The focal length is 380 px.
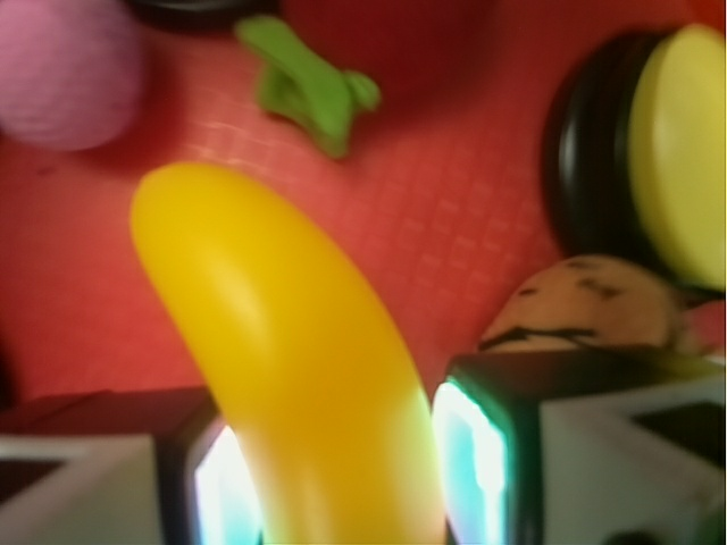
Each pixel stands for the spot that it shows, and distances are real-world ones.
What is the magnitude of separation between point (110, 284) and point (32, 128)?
1.82 inches

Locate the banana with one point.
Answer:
(295, 352)

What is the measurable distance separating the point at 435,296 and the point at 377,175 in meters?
0.040

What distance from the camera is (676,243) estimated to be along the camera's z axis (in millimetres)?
84

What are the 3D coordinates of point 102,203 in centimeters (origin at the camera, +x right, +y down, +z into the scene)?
(-6.9, -2.1, 10.4)

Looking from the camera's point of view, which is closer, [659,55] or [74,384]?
[659,55]

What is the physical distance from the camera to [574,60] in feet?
0.362

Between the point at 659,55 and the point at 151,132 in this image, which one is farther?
the point at 151,132

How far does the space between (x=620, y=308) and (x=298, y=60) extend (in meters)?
0.095

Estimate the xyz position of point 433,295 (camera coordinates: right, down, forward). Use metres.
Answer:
(0.026, 0.005, 0.113)

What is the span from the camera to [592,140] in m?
0.094

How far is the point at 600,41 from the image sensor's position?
11.0cm

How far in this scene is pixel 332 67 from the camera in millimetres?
84

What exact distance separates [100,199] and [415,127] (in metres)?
0.093

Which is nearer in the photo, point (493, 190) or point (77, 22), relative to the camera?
point (77, 22)

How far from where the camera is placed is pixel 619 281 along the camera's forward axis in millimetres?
90

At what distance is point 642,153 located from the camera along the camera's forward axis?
83mm

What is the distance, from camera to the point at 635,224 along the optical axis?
0.091 metres
